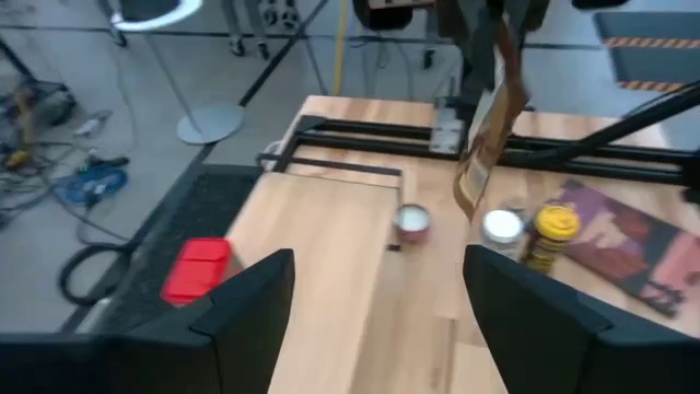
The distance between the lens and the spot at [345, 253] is 0.41 meters.
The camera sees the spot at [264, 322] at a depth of 0.08 meters.
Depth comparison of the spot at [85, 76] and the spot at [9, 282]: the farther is the spot at [85, 76].
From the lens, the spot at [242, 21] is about 2.63 meters away.
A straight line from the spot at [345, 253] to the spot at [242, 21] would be 2.75 meters long.
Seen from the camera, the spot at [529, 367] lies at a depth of 0.08 meters.
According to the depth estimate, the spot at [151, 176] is 1.84 meters from the camera.
